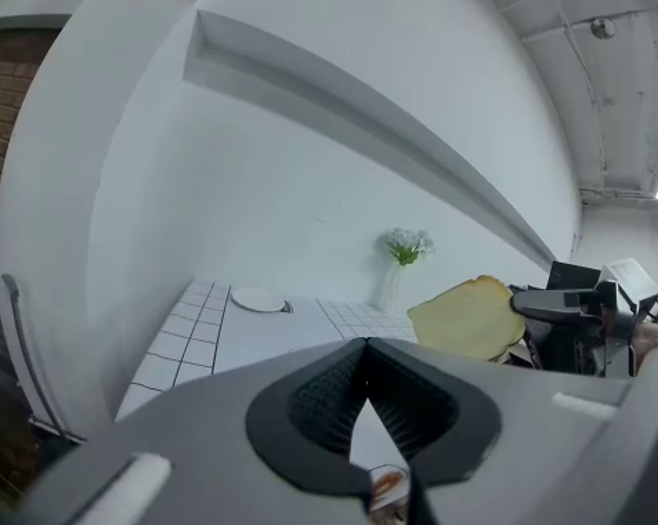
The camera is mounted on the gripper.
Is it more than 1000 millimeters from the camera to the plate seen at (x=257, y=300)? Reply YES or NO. NO
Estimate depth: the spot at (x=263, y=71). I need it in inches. 20.5
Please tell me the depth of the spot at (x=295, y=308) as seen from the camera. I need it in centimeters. 64.1
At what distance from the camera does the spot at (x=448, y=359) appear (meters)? 0.078
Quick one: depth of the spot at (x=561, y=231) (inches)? 61.2
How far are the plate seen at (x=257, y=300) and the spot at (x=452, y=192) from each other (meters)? 1.008
